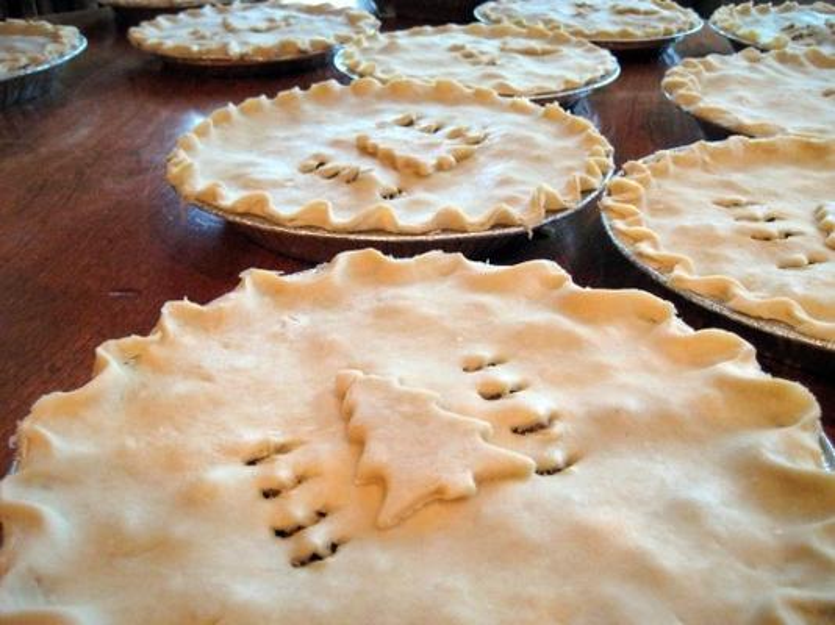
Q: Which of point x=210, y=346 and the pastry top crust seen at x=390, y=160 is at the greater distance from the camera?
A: The pastry top crust seen at x=390, y=160.
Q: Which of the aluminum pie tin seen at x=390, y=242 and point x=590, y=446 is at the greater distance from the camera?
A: The aluminum pie tin seen at x=390, y=242.
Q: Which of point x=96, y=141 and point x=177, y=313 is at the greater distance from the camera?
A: Point x=96, y=141.
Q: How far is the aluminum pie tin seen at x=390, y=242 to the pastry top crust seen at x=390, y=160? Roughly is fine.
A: 93 mm.
